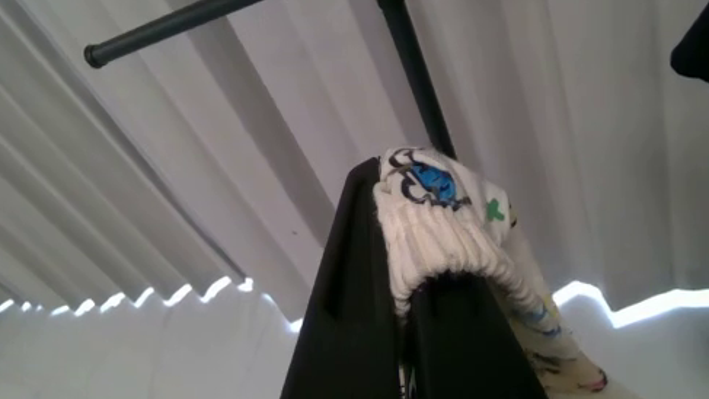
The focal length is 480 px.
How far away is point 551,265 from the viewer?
4.083 feet

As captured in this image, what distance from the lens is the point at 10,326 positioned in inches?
84.21

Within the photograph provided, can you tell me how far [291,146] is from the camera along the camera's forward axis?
1.124 meters

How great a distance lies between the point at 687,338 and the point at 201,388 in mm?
1333

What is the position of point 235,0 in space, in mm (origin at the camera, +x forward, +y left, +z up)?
(398, 104, 171)

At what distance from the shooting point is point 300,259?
1.402 m

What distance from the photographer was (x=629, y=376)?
3.564 ft

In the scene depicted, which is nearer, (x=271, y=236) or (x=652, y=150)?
(x=652, y=150)

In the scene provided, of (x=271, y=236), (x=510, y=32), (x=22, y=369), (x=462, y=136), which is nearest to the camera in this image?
(x=510, y=32)

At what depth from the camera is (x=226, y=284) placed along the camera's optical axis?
69.80 inches

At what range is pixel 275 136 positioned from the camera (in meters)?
1.103

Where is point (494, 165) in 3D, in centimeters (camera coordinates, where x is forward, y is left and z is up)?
(107.1, -30.9, 7.7)

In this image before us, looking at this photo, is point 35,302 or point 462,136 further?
point 35,302

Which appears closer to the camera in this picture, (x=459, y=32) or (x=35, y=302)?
(x=459, y=32)

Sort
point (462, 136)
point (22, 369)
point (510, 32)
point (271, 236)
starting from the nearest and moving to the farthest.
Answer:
point (510, 32)
point (462, 136)
point (271, 236)
point (22, 369)

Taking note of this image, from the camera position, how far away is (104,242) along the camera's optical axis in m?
1.681

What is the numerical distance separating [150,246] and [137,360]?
41.6 centimetres

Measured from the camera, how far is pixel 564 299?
1.258 metres

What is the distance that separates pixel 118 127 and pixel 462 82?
93.6 centimetres

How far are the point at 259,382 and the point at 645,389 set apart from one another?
100.6 centimetres

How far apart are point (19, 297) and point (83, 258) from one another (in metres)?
0.696

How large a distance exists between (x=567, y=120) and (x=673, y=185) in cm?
27.2

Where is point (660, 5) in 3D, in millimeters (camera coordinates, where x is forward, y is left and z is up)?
(755, -486, 311)
